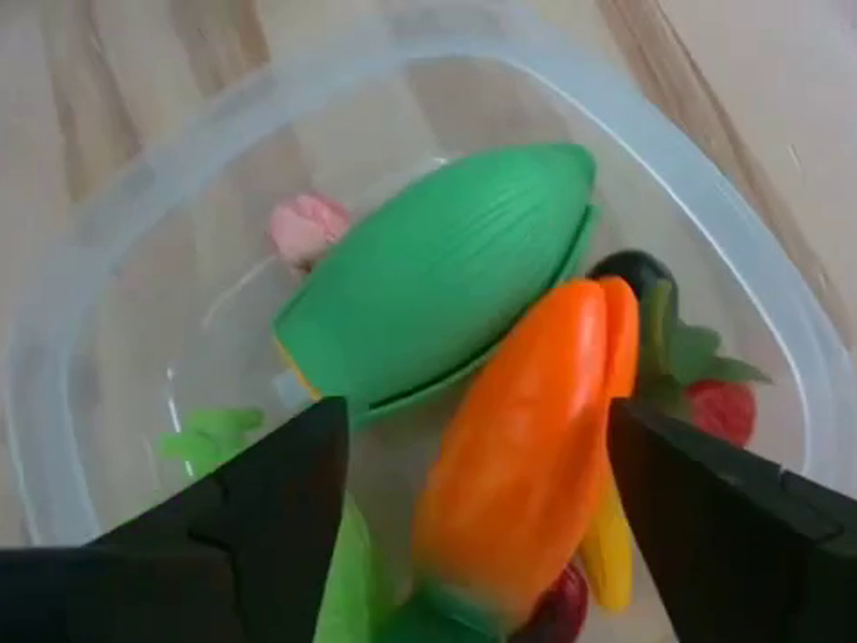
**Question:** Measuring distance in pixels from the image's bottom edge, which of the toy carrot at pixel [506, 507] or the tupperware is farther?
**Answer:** the tupperware

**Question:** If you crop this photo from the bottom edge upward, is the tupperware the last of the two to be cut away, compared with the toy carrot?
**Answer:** yes

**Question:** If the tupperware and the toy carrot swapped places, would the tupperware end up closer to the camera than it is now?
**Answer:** yes

